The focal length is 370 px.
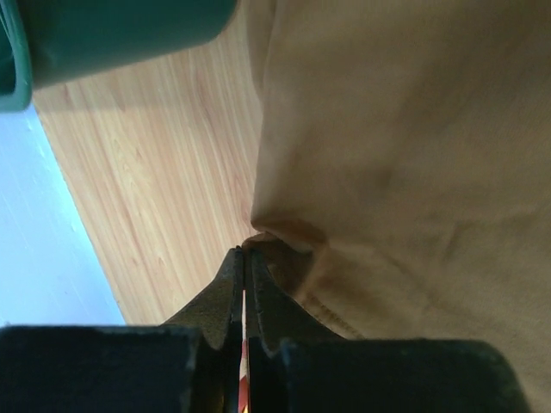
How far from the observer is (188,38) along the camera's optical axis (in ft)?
0.435

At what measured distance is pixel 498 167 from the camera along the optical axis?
113mm

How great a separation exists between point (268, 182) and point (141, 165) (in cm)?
11.2

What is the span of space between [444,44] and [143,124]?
0.166 meters

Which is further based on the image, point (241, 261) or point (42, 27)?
point (241, 261)

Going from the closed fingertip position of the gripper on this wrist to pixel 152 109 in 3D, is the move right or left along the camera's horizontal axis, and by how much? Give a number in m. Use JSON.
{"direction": "left", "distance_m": 0.056}

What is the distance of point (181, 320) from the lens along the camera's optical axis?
0.078m

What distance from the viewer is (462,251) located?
0.130 metres

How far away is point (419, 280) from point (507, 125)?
0.209ft

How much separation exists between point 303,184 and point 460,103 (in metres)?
0.066

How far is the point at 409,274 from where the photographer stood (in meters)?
0.146

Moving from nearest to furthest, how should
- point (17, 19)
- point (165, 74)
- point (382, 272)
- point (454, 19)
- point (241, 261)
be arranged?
point (17, 19), point (454, 19), point (241, 261), point (382, 272), point (165, 74)

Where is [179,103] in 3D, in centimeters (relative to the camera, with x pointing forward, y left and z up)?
(18.5, 4.9, 5.2)

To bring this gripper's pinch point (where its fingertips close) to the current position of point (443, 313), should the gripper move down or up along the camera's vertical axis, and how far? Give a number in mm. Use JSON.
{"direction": "down", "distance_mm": 21}

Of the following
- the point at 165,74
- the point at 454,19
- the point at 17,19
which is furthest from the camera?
the point at 165,74

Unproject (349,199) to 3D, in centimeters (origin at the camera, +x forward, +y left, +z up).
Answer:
(14.9, -2.9, 0.3)

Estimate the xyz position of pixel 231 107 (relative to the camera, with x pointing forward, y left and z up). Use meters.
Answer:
(0.162, 0.020, 0.043)

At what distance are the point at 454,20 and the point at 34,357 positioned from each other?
4.61 inches

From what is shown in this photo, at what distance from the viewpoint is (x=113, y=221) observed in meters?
0.315

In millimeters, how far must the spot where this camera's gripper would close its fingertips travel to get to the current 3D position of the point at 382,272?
56

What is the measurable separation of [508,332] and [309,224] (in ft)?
0.263

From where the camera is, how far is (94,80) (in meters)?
0.231

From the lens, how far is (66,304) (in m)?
0.387

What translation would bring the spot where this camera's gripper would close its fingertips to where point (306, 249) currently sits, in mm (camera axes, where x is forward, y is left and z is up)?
(17, -26, 0)

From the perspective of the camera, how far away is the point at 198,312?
3.20 inches

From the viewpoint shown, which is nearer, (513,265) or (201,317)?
(201,317)

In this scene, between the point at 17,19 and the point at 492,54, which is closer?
the point at 17,19
